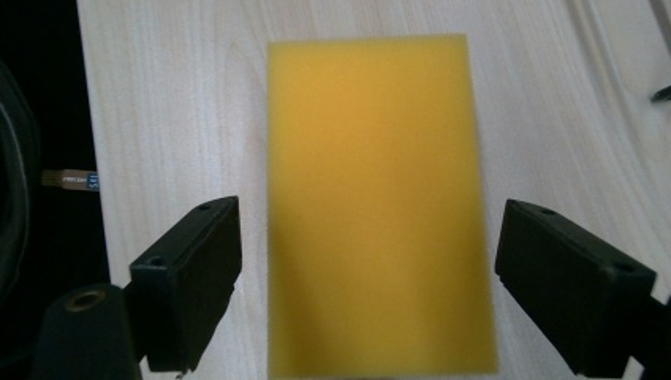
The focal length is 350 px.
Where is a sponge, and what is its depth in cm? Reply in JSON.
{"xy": [380, 303], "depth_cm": 10.4}
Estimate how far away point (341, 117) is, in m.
0.11
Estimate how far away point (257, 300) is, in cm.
13.9
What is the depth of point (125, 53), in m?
0.16
